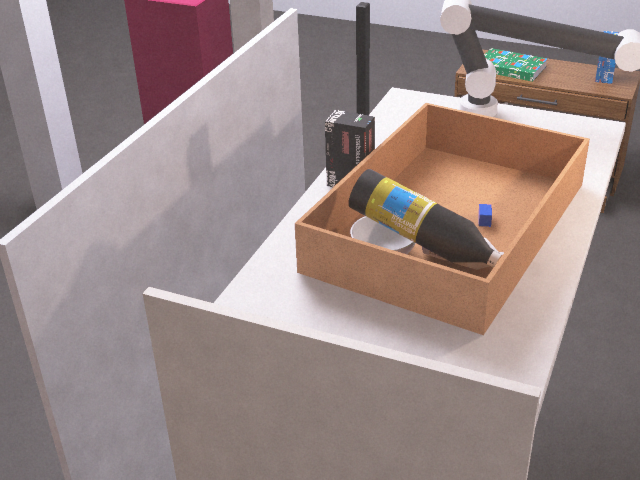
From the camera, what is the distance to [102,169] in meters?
1.763

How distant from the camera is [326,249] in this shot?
66.47 inches

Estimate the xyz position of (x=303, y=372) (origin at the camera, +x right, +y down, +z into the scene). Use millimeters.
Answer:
(-27, 213, 1407)

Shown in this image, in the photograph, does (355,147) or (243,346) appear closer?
(243,346)

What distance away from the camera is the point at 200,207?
7.155 ft

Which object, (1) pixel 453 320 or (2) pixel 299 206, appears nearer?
(1) pixel 453 320

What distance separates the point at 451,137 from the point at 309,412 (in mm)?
917

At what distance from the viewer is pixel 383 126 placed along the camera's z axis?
227.9 centimetres

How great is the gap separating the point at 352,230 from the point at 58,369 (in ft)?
2.155

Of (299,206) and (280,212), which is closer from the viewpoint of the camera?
(299,206)

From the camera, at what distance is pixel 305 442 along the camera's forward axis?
150.2 cm

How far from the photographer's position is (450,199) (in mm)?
1971

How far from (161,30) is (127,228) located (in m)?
1.522

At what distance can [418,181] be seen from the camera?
204.0 cm

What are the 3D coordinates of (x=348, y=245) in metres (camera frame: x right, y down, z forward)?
(0.054, 0.010, 1.653)

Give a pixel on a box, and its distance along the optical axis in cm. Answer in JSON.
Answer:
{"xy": [347, 143], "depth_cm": 195.2}

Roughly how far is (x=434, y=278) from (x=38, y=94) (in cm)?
210.4

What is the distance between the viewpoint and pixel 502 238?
1.839m
